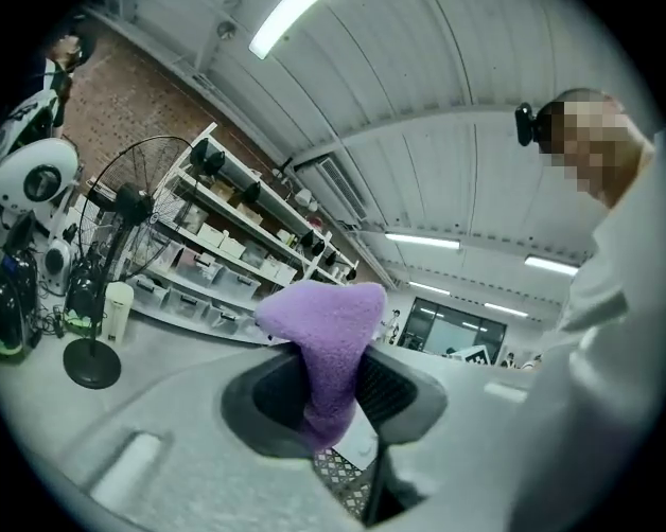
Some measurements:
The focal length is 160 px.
* **closer to camera (pixel (285, 137) vs the purple cloth @ (323, 334)):** purple cloth @ (323, 334)
* **closer to camera (pixel (235, 261) vs pixel (272, 231)):** pixel (235, 261)
* **closer to camera (pixel (387, 236) vs pixel (454, 206)):** pixel (454, 206)
* **closer to camera (pixel (206, 356) vs pixel (302, 248)):** pixel (206, 356)
* **pixel (272, 231) distance from the purple cloth @ (323, 334) (meters):** 2.37
